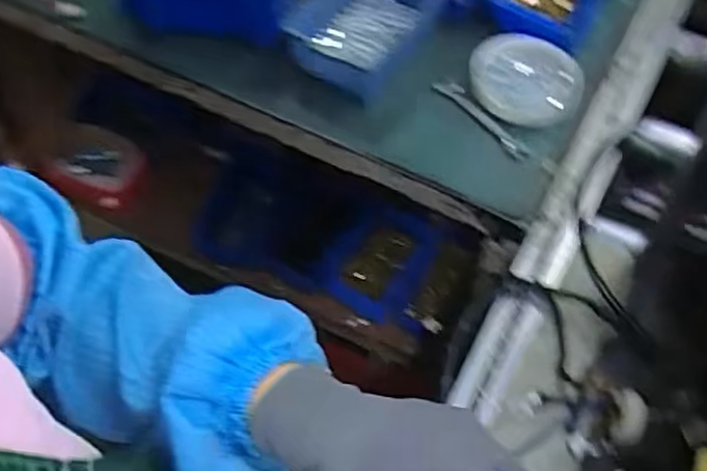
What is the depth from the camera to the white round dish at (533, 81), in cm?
72.2
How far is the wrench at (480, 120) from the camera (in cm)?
70.0
